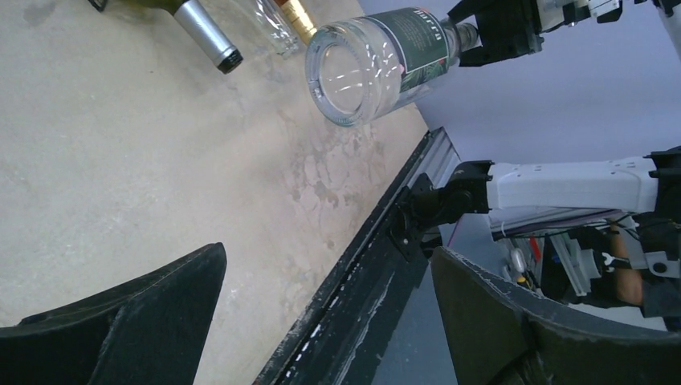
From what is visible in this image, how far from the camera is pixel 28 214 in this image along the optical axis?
9.78 inches

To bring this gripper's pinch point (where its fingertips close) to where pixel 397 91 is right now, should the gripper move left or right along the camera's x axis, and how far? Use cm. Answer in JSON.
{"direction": "right", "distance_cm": 5.4}

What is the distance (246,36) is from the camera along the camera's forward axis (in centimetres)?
45.3

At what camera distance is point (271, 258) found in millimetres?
390

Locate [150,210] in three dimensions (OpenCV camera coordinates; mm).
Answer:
(-175, 15, 310)

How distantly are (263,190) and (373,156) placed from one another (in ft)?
0.804

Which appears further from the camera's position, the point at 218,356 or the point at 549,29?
the point at 549,29

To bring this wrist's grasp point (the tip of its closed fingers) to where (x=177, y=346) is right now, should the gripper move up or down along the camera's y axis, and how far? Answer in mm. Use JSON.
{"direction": "down", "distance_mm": 22}

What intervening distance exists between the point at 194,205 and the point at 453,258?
288 mm

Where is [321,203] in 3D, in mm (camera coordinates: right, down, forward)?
(-32, 13, 474)

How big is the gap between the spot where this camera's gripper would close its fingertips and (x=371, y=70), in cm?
18.5

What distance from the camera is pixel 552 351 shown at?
0.064 metres

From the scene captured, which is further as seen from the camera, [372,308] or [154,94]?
[372,308]

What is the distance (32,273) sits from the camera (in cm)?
24.1

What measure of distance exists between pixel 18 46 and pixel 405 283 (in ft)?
1.703

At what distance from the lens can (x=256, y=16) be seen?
15.94 inches

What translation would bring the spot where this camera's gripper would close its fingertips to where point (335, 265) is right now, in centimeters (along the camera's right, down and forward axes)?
(-0.5, 7.1, 31.3)

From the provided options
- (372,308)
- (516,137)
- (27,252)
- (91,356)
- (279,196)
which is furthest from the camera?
(516,137)

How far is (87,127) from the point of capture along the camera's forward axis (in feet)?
0.955

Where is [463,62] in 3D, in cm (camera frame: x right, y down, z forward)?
(13.7, -15.1, 39.7)

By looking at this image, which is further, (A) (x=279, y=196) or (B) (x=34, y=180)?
(A) (x=279, y=196)

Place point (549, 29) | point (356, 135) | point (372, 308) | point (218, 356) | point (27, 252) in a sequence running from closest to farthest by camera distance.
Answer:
point (27, 252)
point (218, 356)
point (549, 29)
point (372, 308)
point (356, 135)

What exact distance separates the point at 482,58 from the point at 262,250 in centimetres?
32.3

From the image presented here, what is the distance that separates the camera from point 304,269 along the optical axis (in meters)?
0.421

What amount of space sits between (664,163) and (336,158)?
16.53 inches

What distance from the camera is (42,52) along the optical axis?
0.924ft

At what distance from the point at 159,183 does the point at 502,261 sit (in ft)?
2.666
